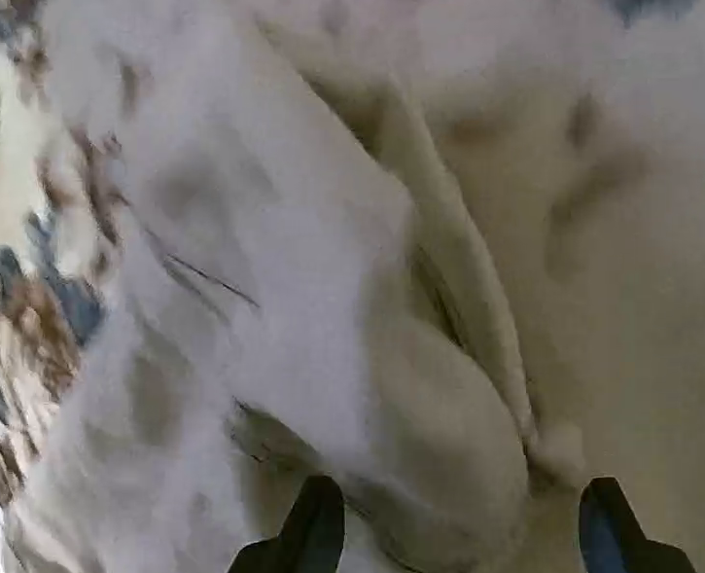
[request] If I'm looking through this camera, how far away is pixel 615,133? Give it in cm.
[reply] It's 13.3 centimeters away.
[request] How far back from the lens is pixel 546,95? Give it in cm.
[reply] Close to 14.3 centimeters.
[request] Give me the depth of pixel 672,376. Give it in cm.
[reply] The camera is 12.8 centimeters from pixel 672,376.
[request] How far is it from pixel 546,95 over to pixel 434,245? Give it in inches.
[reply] Somewhere around 1.9 inches.
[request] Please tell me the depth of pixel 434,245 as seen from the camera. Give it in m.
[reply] Estimated at 0.153 meters.
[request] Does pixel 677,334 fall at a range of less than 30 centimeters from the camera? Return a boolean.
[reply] True
